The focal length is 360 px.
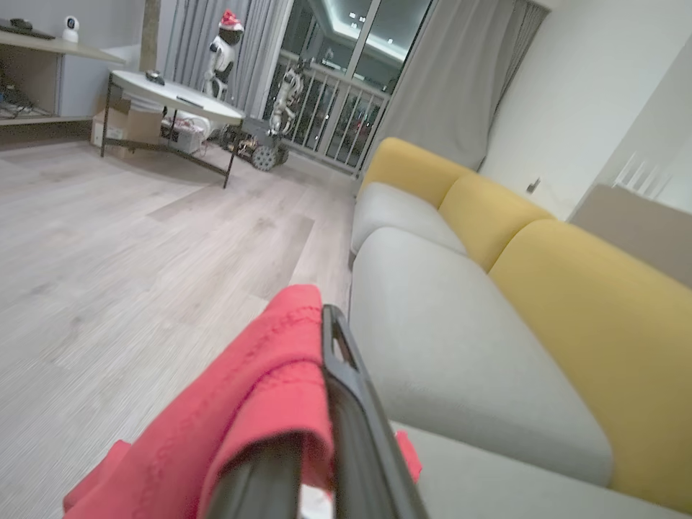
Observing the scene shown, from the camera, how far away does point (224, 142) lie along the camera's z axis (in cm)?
342.5

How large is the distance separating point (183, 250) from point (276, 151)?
2.142 meters

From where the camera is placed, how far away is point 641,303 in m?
1.028

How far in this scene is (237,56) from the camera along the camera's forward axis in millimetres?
3374

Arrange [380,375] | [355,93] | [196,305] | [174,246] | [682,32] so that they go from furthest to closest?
[355,93] → [682,32] → [174,246] → [196,305] → [380,375]

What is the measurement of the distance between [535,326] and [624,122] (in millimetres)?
1282

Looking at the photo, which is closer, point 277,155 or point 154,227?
point 154,227

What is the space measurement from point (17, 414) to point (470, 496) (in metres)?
0.875

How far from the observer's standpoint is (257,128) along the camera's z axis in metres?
3.267

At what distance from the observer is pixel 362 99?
3939 millimetres

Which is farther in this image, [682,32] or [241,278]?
[682,32]

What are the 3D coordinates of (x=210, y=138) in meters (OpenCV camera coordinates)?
(-1.340, -1.191, 3.450)

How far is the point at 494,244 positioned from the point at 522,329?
813 millimetres

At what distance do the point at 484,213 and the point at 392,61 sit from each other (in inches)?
98.17

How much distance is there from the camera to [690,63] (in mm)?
1732

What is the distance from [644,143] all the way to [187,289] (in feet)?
7.313

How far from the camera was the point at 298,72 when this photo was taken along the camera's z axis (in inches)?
127.91

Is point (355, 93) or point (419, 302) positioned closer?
point (419, 302)

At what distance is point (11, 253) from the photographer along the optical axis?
106.1 cm

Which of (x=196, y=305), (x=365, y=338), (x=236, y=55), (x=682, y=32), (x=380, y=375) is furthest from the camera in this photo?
(x=236, y=55)

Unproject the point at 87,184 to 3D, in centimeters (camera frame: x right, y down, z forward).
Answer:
(-128.0, -37.0, 167.3)

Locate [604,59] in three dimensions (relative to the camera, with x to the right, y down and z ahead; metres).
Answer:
(1.577, -1.226, 2.292)

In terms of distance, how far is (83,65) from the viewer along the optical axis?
6.008ft
